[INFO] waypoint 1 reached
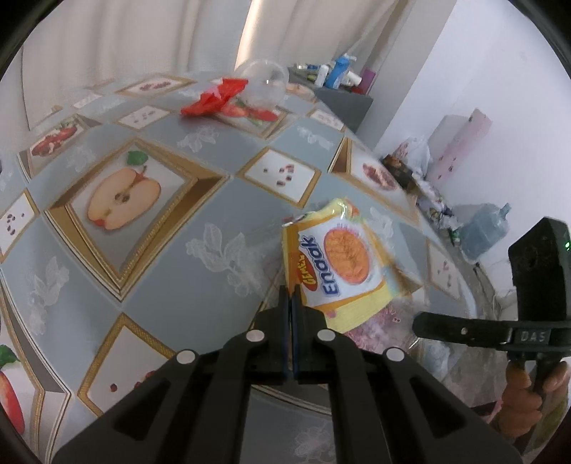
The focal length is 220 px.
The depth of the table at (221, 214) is 16 cm.
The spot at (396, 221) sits 22 cm from the camera.
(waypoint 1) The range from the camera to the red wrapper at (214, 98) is 23 cm.
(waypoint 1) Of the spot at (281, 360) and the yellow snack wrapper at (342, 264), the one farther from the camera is the yellow snack wrapper at (342, 264).
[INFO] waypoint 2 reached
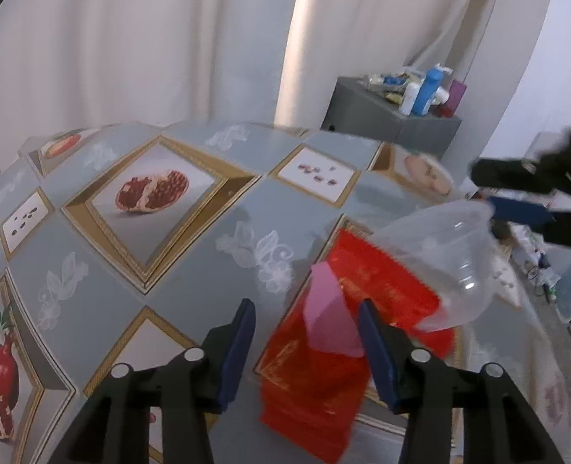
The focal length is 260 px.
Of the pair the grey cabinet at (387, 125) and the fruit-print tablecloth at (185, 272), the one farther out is the grey cabinet.
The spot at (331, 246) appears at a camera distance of 18 cm.
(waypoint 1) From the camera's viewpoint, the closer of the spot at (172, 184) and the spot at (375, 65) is the spot at (172, 184).
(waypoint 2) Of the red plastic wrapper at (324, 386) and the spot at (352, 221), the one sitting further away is the spot at (352, 221).
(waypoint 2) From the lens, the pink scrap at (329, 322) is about 12 cm away.
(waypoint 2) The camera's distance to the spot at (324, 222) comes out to 19 cm.
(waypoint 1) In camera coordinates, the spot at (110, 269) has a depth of 11 cm.
